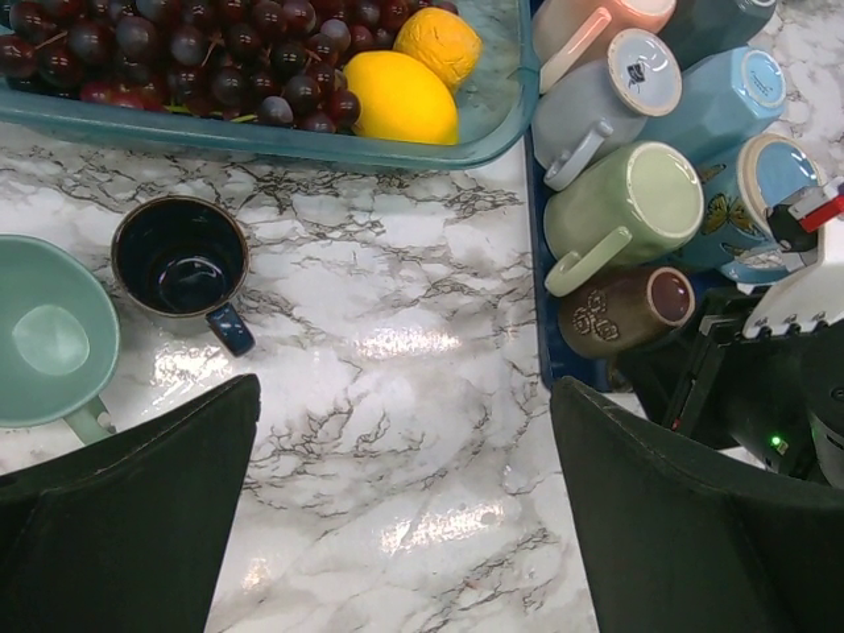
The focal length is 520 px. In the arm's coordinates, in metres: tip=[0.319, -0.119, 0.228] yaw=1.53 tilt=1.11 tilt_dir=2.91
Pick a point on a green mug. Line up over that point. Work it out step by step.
Green mug: at (60, 329)
Going straight down, the gripper lands at: (306, 410)
Error right in the image: about -0.145 m
Error up in the image: about 0.045 m
Image right, in the arm's axes = (cos(yaw), sin(yaw)) = (cos(1.53), sin(1.53)) = (0.041, 0.999)
Image up, in the arm's axes = (-sin(yaw), cos(yaw)) = (-0.999, 0.041)
Move = error right * image right + error up * image up = -0.145 * (0.041, 0.999) + 0.045 * (-0.999, 0.041) = (-0.051, -0.143) m
Goal = tip + move = (0.319, -0.119) + (-0.051, -0.143) = (0.268, -0.262) m
Distance to move = sqrt((-0.051)^2 + (-0.143)^2) = 0.152 m
Lined up already (within 0.02 m)? 0.152 >= 0.02, so no
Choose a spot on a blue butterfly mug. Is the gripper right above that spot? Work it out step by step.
Blue butterfly mug: at (752, 177)
Going straight down, the gripper lands at: (306, 410)
Error right in the image: about 0.286 m
Error up in the image: about 0.160 m
Image right, in the arm's axes = (cos(yaw), sin(yaw)) = (cos(1.53), sin(1.53)) = (0.041, 0.999)
Image up, in the arm's axes = (-sin(yaw), cos(yaw)) = (-0.999, 0.041)
Move = error right * image right + error up * image up = 0.286 * (0.041, 0.999) + 0.160 * (-0.999, 0.041) = (-0.148, 0.292) m
Goal = tip + move = (0.319, -0.119) + (-0.148, 0.292) = (0.171, 0.173) m
Distance to move = sqrt((-0.148)^2 + 0.292^2) = 0.327 m
Lined up (within 0.02 m)? 0.327 >= 0.02, so no
